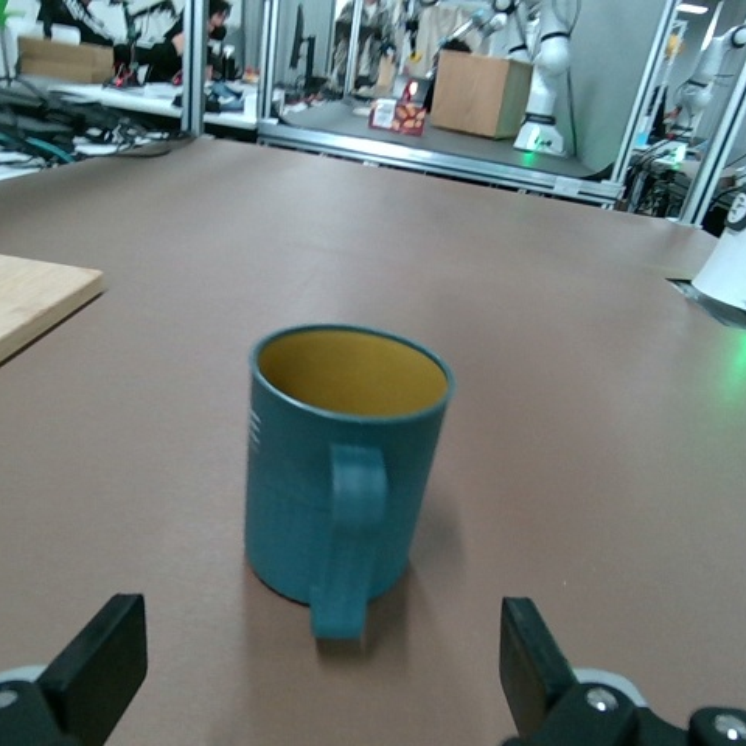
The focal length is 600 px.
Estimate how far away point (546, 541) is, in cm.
30.7
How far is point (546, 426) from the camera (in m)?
0.413
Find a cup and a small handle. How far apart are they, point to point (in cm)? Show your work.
Cup: pixel (350, 400), depth ≈ 27.5 cm
Small handle: pixel (339, 597), depth ≈ 20.7 cm
Difference across the image ≈ 6.6 cm
Depth difference = 27.5 - 20.7 = 6.8 cm
Distance = √(difference across the image² + depth difference²) = √(6.6² + 6.8²) = 9.5 cm
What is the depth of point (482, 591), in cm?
27.0
